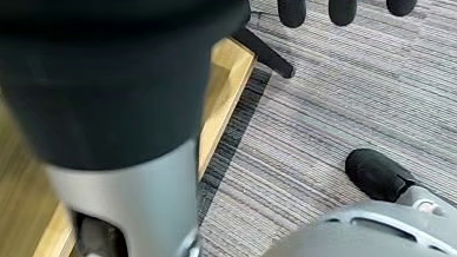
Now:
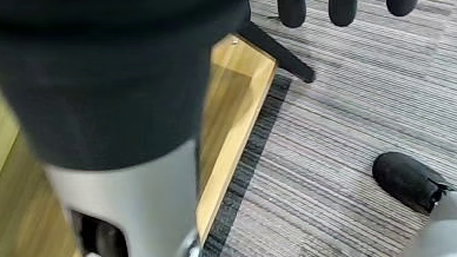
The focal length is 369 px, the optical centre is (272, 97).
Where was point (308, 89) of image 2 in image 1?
[286, 84]
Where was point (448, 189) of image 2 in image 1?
[414, 185]
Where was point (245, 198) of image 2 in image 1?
[220, 190]
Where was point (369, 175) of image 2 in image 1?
[341, 170]
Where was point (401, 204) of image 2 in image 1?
[370, 199]
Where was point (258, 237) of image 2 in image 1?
[231, 228]
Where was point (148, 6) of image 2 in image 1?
on the gripper
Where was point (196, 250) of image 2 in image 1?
on the gripper
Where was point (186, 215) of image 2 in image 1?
on the gripper
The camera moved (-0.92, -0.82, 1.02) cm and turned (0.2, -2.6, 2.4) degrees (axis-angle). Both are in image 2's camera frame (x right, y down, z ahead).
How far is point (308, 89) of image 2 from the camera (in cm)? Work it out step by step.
In image 1: (286, 84)
Lens distortion: small
With the camera's turn undone = (286, 84) rotated by (-0.2, 2.6, -2.4) degrees = (302, 84)
Parallax in x = 302 - 308 = -6 px, too small to triangulate
Depth by eye ~ 66.8 cm
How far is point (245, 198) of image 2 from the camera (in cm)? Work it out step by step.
In image 1: (220, 190)
Lens distortion: small
With the camera's turn undone = (220, 190) rotated by (-0.2, 2.6, -2.4) degrees = (241, 193)
Parallax in y = 193 - 198 = -5 px, too small to triangulate
Depth by eye ~ 66.6 cm
